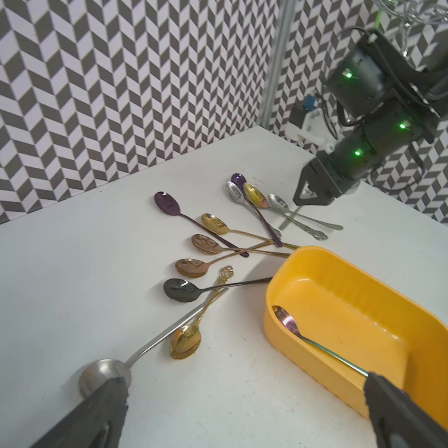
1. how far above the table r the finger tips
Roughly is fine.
23 cm
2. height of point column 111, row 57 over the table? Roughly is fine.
21 cm
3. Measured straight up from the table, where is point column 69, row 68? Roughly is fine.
20 cm
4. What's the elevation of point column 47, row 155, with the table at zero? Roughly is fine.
9 cm
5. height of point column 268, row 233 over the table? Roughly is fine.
0 cm
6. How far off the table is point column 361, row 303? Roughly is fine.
2 cm
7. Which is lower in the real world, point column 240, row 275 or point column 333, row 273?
Point column 240, row 275
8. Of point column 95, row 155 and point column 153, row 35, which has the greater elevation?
Point column 153, row 35
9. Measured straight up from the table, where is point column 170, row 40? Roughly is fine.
23 cm
